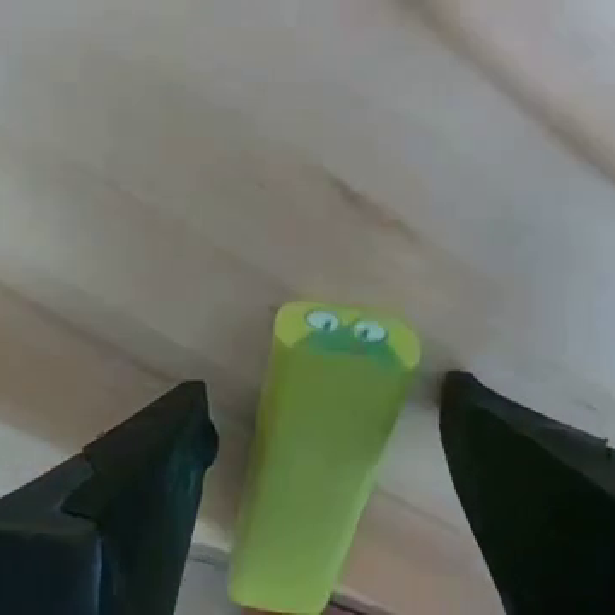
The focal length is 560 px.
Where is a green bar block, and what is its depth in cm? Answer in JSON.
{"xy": [345, 351], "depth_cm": 9.4}
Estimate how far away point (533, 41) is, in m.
0.07
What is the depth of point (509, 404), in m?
0.09
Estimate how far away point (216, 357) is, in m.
0.11
